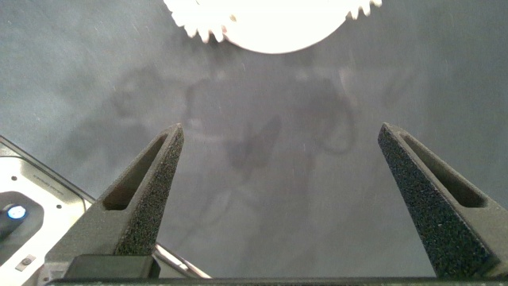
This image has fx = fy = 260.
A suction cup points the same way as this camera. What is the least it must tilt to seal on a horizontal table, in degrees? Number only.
28
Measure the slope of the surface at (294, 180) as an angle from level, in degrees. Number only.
0
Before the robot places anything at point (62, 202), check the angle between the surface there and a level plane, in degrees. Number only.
33
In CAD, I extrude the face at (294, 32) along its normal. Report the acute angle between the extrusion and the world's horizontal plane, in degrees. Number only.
86
